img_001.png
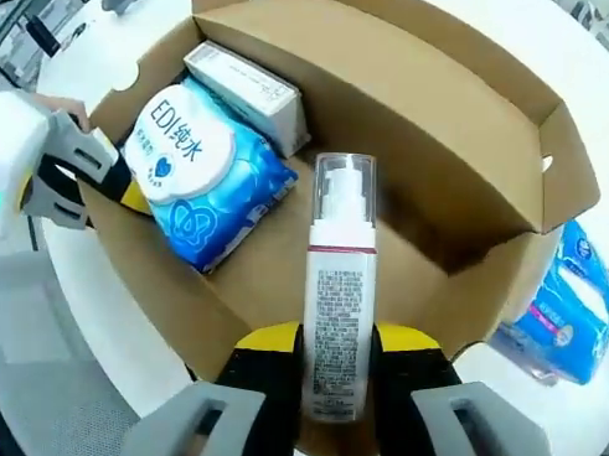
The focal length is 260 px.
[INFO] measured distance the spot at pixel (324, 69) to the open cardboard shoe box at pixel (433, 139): 0.07 metres
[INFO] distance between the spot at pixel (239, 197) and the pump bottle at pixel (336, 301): 0.09 metres
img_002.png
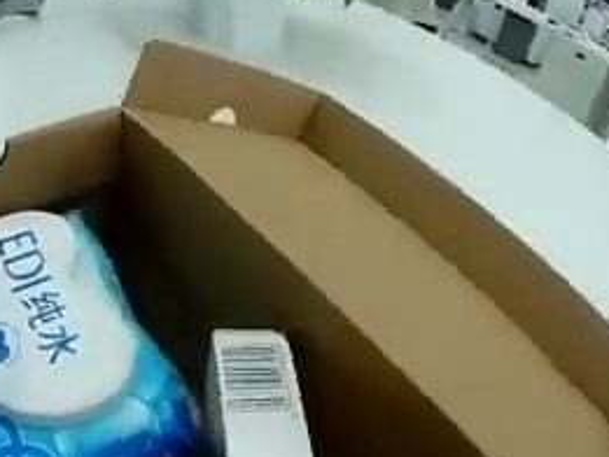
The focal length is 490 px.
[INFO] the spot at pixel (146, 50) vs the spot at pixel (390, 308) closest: the spot at pixel (390, 308)
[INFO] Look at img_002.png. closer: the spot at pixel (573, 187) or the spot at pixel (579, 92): the spot at pixel (573, 187)
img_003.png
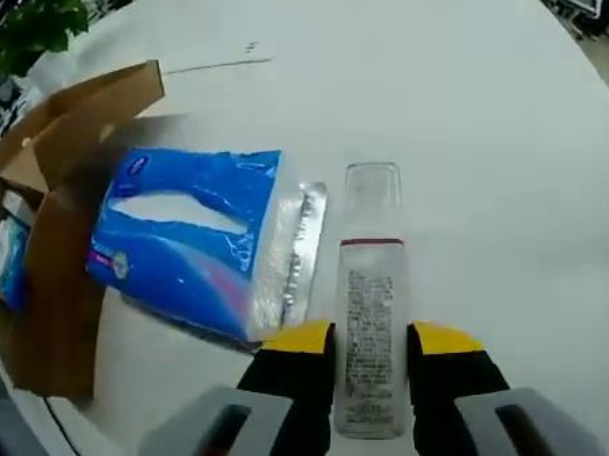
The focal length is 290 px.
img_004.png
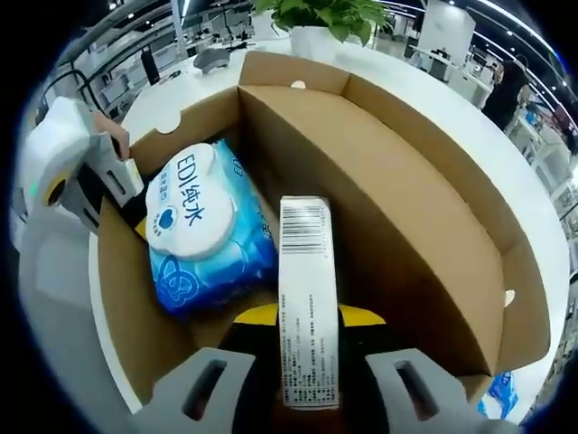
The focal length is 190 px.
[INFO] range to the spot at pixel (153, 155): 0.13 metres
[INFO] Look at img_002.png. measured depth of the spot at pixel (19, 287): 0.17 metres
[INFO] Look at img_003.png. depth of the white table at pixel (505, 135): 0.19 metres
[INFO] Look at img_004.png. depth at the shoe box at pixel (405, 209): 0.08 metres
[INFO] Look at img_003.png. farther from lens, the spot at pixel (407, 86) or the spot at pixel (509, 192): the spot at pixel (407, 86)
